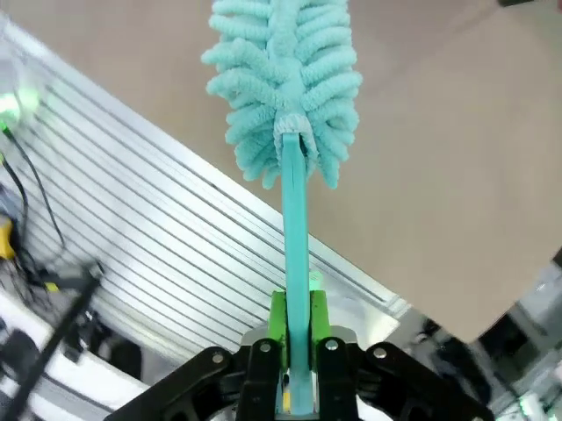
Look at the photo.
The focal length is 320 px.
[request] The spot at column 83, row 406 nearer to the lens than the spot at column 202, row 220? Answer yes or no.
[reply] No.
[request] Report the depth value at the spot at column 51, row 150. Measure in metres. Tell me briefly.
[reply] The depth is 0.462 m.
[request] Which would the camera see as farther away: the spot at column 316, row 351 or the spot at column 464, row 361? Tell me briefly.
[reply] The spot at column 464, row 361.
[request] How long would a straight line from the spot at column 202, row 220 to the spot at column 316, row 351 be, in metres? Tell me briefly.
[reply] The distance is about 0.451 m.
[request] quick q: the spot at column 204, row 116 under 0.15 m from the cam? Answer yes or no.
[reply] No.
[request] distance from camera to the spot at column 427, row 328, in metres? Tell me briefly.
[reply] It's roughly 1.581 m from the lens.
